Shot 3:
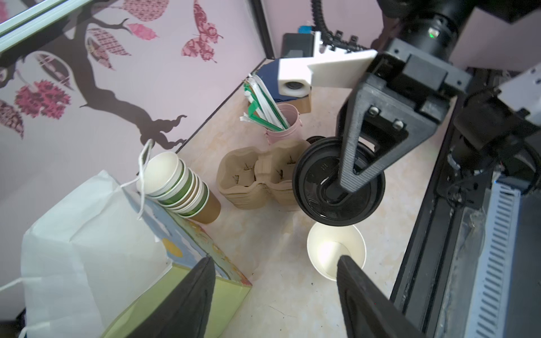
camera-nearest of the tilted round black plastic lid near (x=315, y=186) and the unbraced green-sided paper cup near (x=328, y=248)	tilted round black plastic lid
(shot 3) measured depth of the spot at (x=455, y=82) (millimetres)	128
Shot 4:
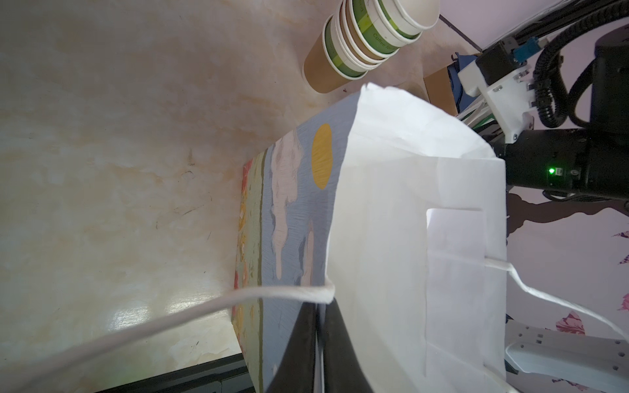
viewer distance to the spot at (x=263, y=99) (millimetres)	341
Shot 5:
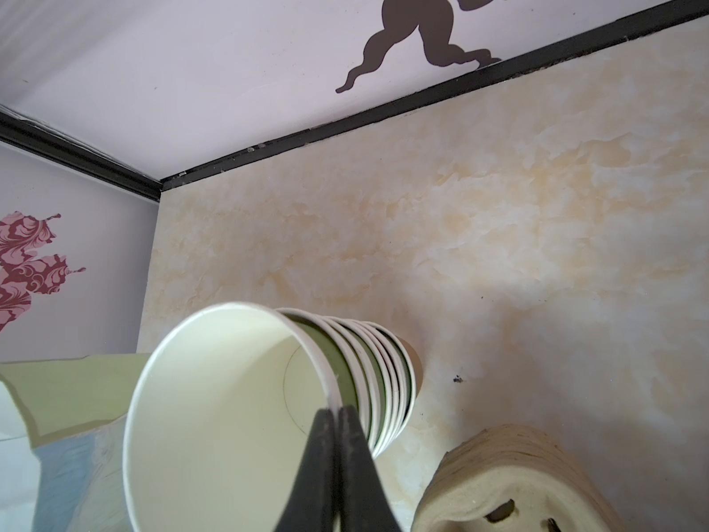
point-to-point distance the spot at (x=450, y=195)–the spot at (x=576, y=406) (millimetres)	207
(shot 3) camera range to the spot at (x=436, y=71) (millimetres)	130
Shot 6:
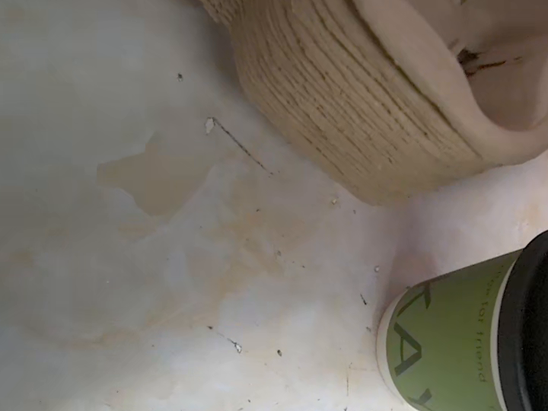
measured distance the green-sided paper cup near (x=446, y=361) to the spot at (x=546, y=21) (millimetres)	131
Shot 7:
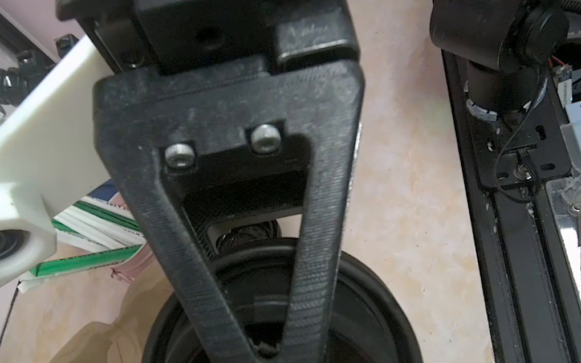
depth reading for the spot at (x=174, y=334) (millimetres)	107
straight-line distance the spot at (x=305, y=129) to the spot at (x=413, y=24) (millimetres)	495
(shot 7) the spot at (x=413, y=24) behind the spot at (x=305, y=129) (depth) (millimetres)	439
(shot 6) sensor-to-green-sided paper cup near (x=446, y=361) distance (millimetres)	191
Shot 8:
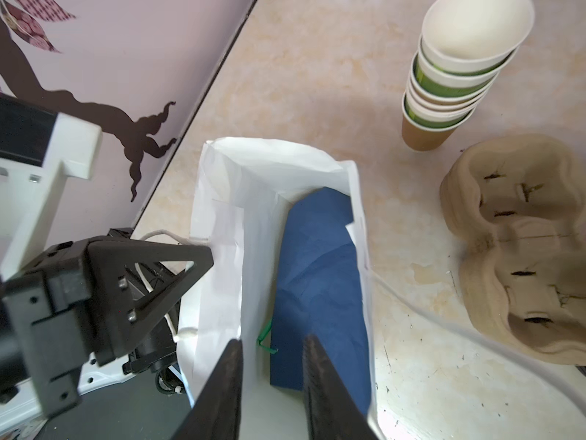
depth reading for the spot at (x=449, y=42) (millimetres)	247
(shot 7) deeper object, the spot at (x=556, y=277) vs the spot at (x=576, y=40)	spot at (x=576, y=40)
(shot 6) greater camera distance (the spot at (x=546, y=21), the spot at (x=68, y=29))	spot at (x=68, y=29)
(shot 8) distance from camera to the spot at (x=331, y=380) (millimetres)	73
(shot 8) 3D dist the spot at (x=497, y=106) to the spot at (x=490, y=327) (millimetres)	327
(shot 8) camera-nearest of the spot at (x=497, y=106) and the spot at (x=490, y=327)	spot at (x=490, y=327)
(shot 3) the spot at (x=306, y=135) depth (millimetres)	568
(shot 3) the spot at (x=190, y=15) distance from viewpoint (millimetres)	630
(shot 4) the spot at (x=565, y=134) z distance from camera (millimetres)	203
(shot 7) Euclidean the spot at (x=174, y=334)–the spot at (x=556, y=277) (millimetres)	332
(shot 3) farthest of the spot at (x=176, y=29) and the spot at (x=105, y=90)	spot at (x=176, y=29)
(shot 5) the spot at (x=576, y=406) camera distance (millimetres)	259
